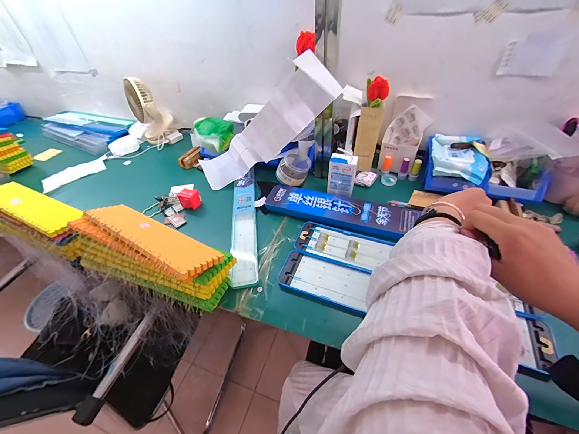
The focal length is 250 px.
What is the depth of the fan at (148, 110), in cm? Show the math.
Edge pixels: (131, 77), (161, 143)
Physical size ~ 26.9 cm
Apparent size = sqrt((161 - 131)**2 + (143 - 77)**2) = 72 px
Distance = focal length * physical size / apparent size = 250 * 26.9 / 72 = 93.4 cm
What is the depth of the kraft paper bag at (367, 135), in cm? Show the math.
Edge pixels: (372, 107), (360, 171)
Physical size ~ 18.0 cm
Apparent size = sqrt((372 - 360)**2 + (171 - 107)**2) = 65 px
Distance = focal length * physical size / apparent size = 250 * 18.0 / 65 = 69.2 cm
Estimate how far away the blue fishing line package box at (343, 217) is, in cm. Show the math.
Edge pixels: (265, 200), (412, 226)
Physical size ~ 36.2 cm
Apparent size = sqrt((412 - 265)**2 + (226 - 200)**2) = 149 px
Distance = focal length * physical size / apparent size = 250 * 36.2 / 149 = 60.7 cm
